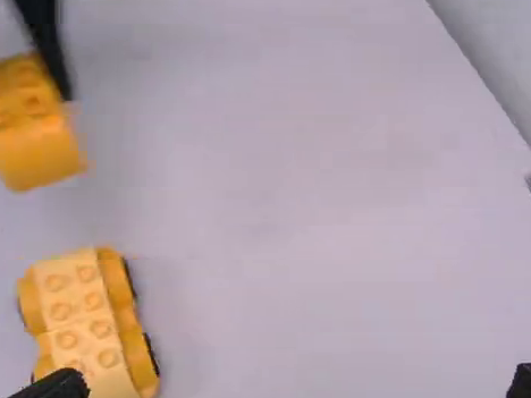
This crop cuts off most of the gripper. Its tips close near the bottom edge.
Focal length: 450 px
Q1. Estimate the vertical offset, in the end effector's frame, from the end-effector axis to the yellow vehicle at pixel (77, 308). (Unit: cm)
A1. Down by 6.5 cm

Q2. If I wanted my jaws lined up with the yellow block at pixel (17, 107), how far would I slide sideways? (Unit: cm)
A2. Left by 11.5 cm

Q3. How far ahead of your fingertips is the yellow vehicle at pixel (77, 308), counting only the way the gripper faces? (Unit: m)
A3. 0.117 m

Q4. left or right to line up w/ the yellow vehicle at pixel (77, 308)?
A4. Left

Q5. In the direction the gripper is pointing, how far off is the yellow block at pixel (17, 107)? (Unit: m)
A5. 0.111 m

